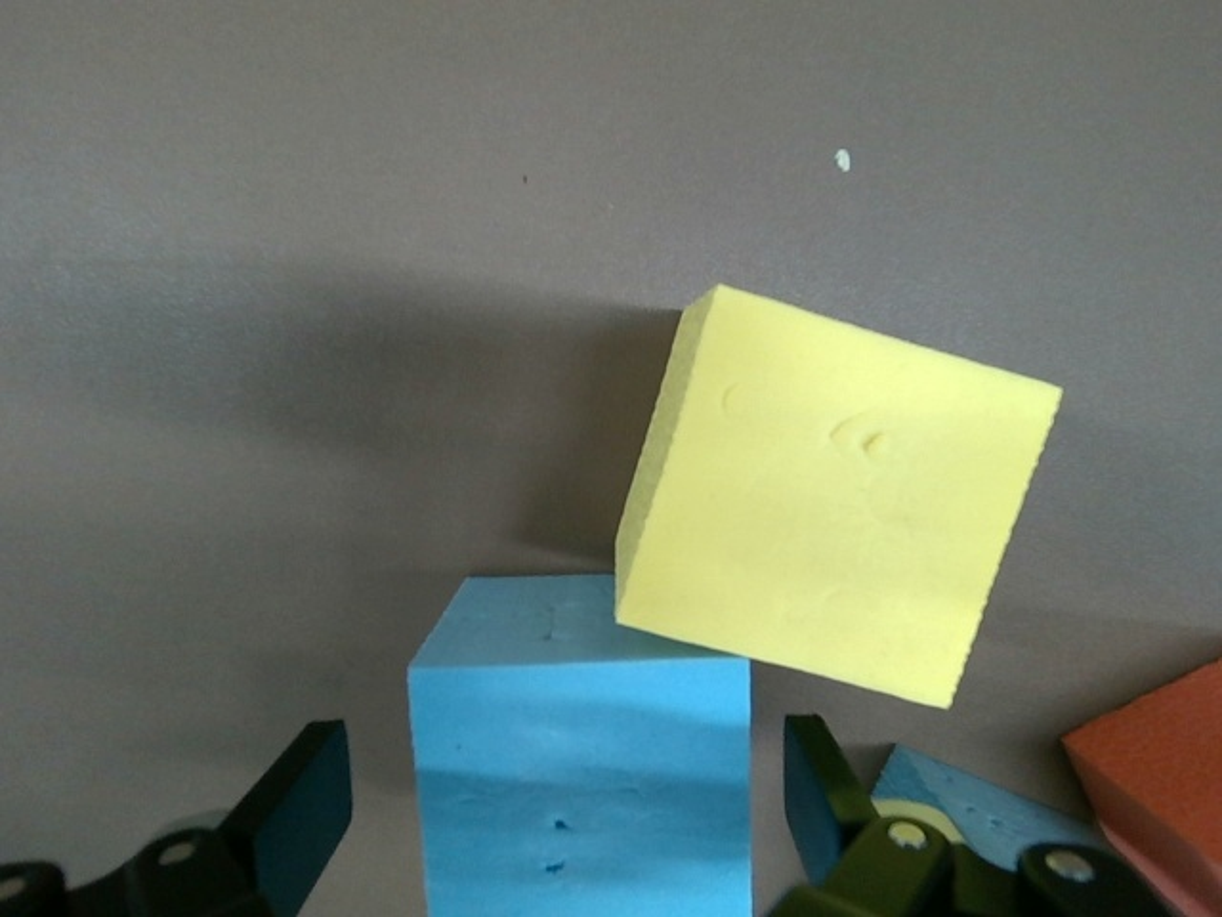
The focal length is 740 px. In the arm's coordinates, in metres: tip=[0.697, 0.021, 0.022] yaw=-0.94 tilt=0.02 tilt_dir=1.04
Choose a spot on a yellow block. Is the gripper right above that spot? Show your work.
Yellow block: pixel (841, 495)
Going straight down, the gripper lands at: (566, 730)
Error right in the image ≈ 0.048 m
Error up in the image ≈ 0.058 m
Image right, in the arm's axes = (cos(yaw), sin(yaw)) = (cos(-0.94), sin(-0.94)) = (0.590, -0.808)
Image up, in the arm's axes = (-sin(yaw), cos(yaw)) = (0.808, 0.590)
Move = error right × image right + error up × image up = 0.048 × (0.590, -0.808) + 0.058 × (0.808, 0.590) = (0.075, -0.005) m
Target = tip + move = (0.697, 0.021) + (0.075, -0.005) = (0.772, 0.016) m
Length of the move = √(0.075² + (-0.005)²) = 0.075 m
Lined up (within 0.02 m)? 0.075 ≥ 0.02, so no
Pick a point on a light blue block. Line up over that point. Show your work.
Light blue block: pixel (573, 765)
Going straight down, the gripper lands at: (566, 730)
Error right in the image ≈ 0.003 m
Error up in the image ≈ 0.009 m, after correcting for the viewing angle (in raw pixels, the point is below the landing spot)
Image right, in the arm's axes = (cos(yaw), sin(yaw)) = (cos(-0.94), sin(-0.94)) = (0.590, -0.808)
Image up, in the arm's axes = (-sin(yaw), cos(yaw)) = (0.808, 0.590)
Move = error right × image right + error up × image up = 0.003 × (0.590, -0.808) + 0.009 × (0.808, 0.590) = (0.009, 0.003) m
Target = tip + move = (0.697, 0.021) + (0.009, 0.003) = (0.706, 0.024) m
Length of the move = √(0.009² + 0.003²) = 0.009 m
Already lined up (within 0.02 m)? 0.009 < 0.02, so yes
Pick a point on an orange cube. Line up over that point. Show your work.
Orange cube: pixel (1154, 784)
Going straight down, the gripper lands at: (566, 730)
Error right in the image ≈ 0.132 m
Error up in the image ≈ -0.015 m
Image right, in the arm's axes = (cos(yaw), sin(yaw)) = (cos(-0.94), sin(-0.94)) = (0.590, -0.808)
Image up, in the arm's axes = (-sin(yaw), cos(yaw)) = (0.808, 0.590)
Move = error right × image right + error up × image up = 0.132 × (0.590, -0.808) + (-0.015) × (0.808, 0.590) = (0.066, -0.116) m
Target = tip + move = (0.697, 0.021) + (0.066, -0.116) = (0.763, -0.095) m
Length of the move = √(0.066² + (-0.116)²) = 0.133 m
Already lined up (within 0.02 m)? 0.133 ≥ 0.02, so no
